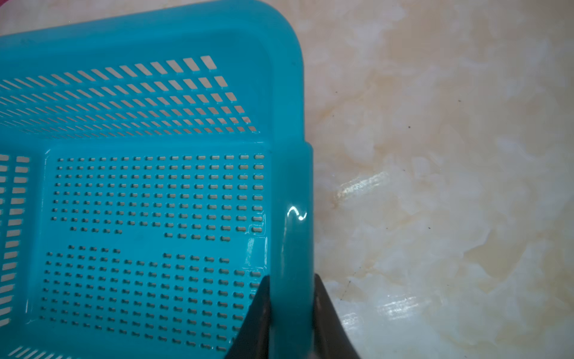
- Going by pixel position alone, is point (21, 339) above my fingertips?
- No.
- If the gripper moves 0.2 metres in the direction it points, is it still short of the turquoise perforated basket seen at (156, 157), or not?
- no
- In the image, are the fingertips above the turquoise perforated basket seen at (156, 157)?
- No.
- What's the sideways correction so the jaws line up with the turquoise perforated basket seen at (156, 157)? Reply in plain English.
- The lateral move that lines the hand up with the turquoise perforated basket seen at (156, 157) is 0.13 metres to the left.
